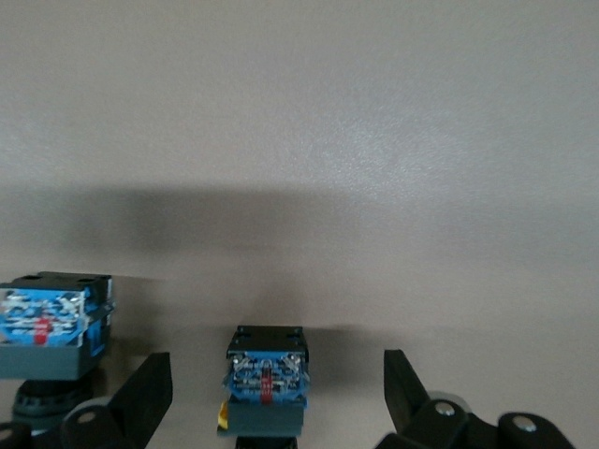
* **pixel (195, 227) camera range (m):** 0.180
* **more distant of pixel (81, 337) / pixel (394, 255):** pixel (394, 255)
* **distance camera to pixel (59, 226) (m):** 0.177
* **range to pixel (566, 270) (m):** 0.188
